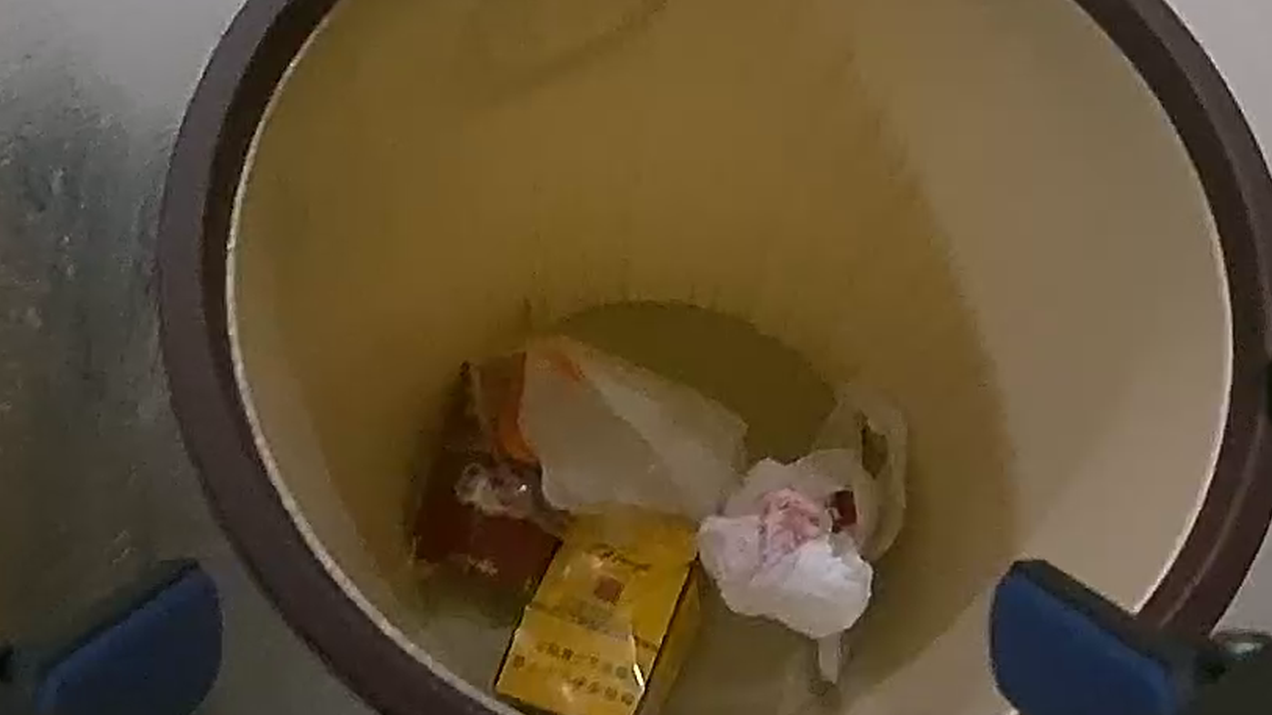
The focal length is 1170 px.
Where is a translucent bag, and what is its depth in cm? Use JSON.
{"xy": [632, 420], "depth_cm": 41.8}
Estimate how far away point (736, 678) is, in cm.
43.4
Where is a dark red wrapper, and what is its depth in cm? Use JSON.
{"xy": [476, 521], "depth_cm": 44.2}
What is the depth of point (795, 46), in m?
0.349
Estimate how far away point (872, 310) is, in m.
0.440
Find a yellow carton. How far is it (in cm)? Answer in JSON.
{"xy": [601, 631], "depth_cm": 41.9}
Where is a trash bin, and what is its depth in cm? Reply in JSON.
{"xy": [1258, 255], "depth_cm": 23.8}
